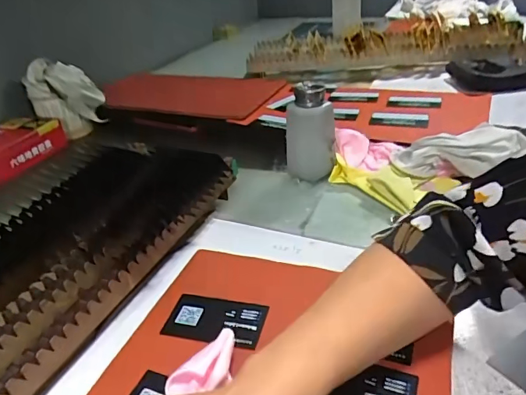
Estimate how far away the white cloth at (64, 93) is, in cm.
81.0
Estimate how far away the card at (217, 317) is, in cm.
39.2
